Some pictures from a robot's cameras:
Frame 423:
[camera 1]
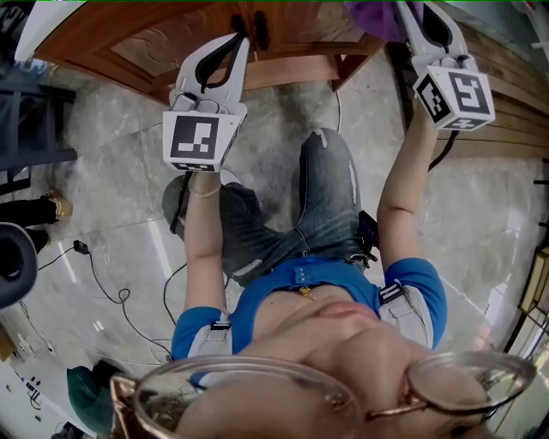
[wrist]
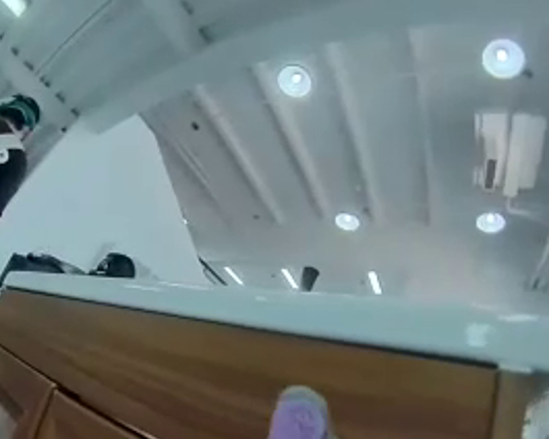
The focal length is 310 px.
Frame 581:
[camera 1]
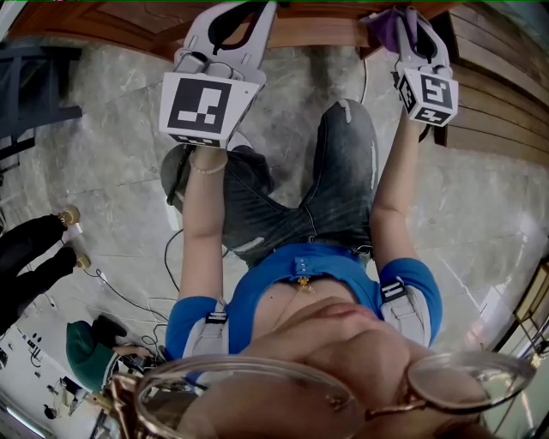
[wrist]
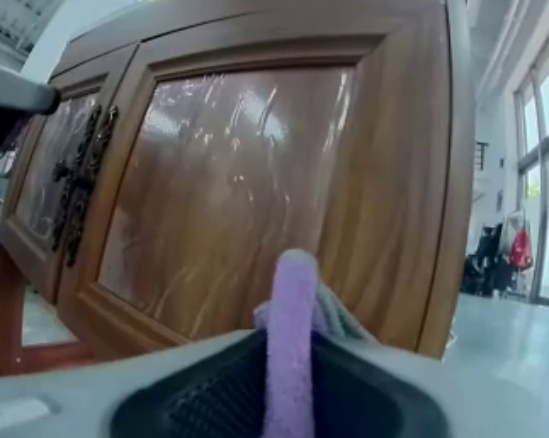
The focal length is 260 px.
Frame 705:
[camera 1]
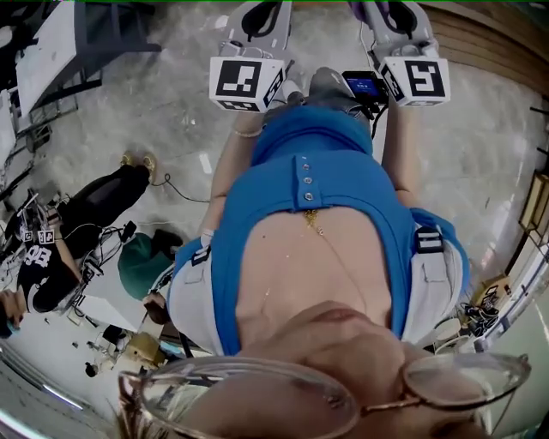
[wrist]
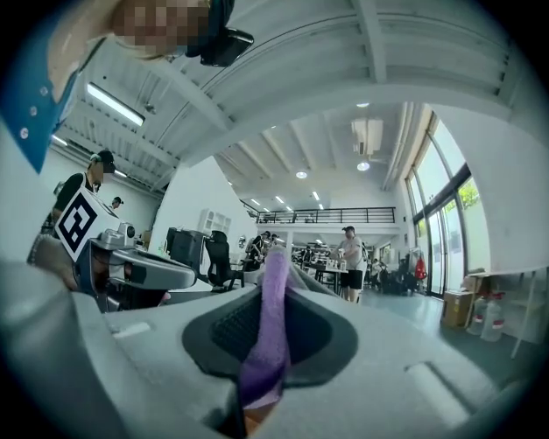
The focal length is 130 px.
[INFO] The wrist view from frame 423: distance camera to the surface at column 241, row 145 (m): 7.52
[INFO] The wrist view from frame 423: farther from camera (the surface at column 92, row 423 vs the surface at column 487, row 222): surface at column 487, row 222
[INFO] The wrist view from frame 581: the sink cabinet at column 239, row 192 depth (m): 0.15
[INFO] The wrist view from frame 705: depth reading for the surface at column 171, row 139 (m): 2.00
